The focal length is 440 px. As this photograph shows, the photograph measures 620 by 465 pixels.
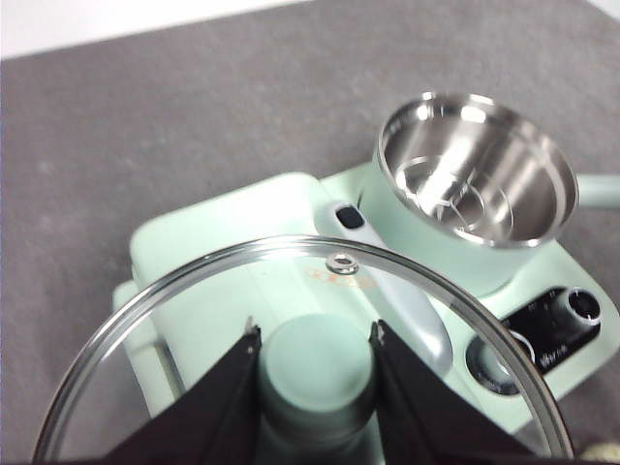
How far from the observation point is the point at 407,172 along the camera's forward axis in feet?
1.281

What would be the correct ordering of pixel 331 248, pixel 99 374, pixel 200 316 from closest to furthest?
pixel 99 374
pixel 331 248
pixel 200 316

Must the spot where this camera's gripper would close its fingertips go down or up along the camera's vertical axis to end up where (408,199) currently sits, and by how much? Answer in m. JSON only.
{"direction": "up", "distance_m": 0.054}

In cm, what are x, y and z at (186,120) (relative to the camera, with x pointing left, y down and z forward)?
(15.6, -13.4, 52.6)

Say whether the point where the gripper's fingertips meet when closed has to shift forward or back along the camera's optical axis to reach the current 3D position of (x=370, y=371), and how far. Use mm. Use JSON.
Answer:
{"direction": "back", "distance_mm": 22}

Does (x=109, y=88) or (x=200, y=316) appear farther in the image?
(x=109, y=88)

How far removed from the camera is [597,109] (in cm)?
64.8

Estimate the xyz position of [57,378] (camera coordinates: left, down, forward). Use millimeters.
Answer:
(203, 114, 346)

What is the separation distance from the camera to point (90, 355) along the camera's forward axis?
0.144 meters

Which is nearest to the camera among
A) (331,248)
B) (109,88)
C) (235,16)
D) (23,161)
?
(331,248)

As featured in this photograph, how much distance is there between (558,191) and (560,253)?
8.2cm

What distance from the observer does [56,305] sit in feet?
1.242

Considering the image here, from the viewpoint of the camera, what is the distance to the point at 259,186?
369 mm

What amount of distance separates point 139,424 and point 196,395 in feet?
0.907

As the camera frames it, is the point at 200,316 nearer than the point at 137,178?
Yes

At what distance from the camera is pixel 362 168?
1.436ft

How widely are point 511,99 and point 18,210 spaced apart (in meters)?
0.628

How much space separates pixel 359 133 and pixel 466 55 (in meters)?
0.266

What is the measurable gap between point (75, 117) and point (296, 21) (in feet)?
1.165

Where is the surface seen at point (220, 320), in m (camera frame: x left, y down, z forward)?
(0.064, 0.057, 0.289)

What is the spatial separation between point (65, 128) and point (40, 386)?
0.946ft

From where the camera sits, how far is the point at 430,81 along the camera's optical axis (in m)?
0.634

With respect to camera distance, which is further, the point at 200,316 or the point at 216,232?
the point at 216,232

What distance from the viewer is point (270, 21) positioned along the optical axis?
666mm

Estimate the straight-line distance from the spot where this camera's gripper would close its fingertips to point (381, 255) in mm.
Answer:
73

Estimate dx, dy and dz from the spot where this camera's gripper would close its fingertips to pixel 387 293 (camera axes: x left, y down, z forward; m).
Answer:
(-0.044, 0.009, 0.162)

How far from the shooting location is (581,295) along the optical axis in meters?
0.366
